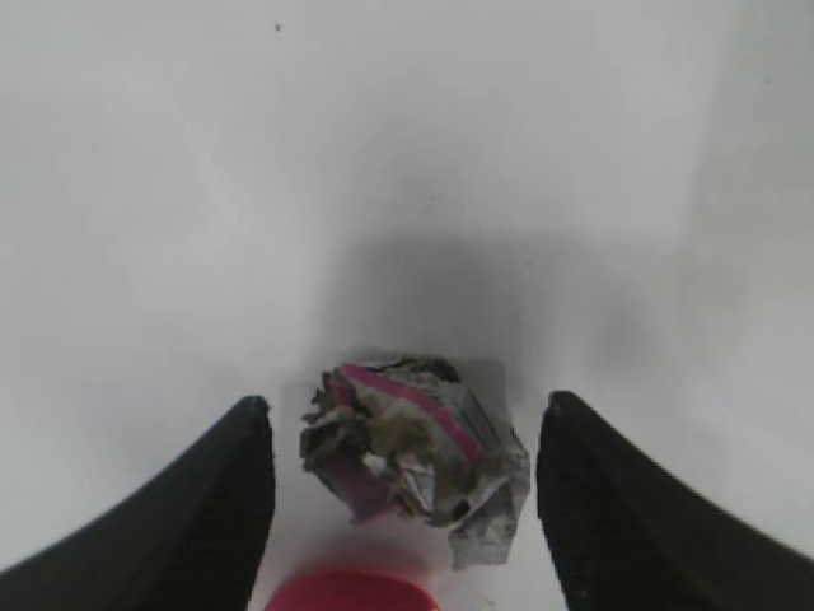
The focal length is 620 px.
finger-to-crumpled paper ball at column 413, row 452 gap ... 1.7 centimeters
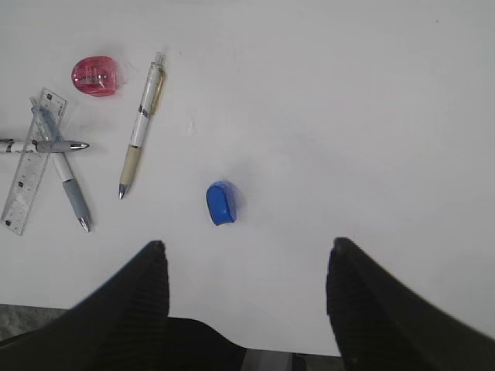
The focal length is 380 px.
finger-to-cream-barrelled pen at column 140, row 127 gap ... 28.1 centimeters
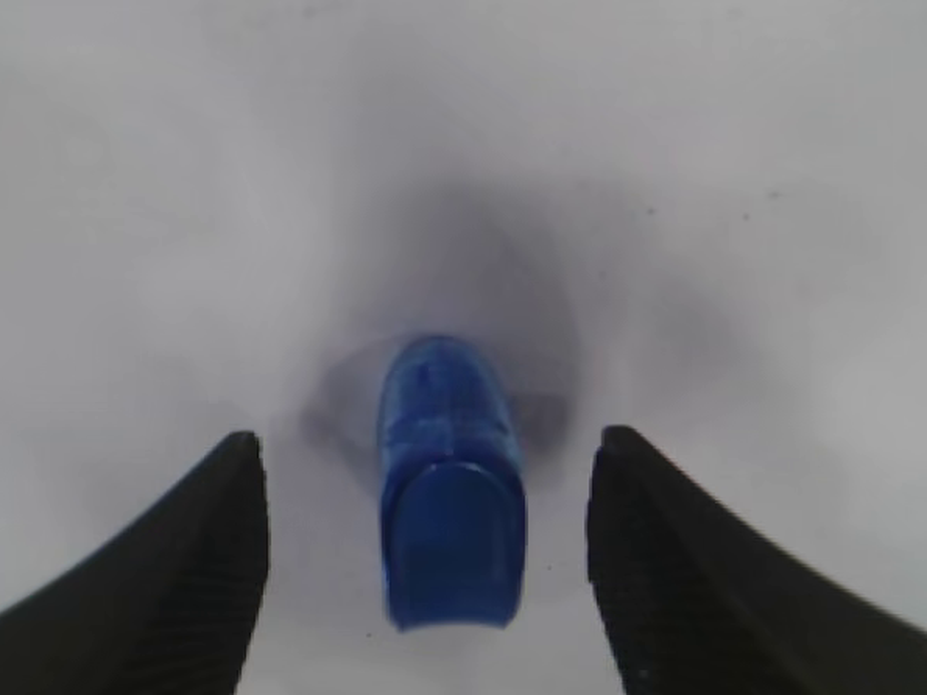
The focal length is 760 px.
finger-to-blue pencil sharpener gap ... 2.5 centimeters
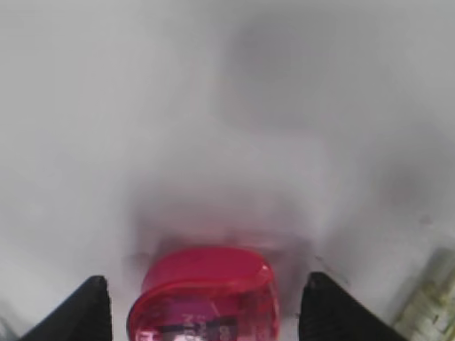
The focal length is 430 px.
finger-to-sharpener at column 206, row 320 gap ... 1.1 centimeters
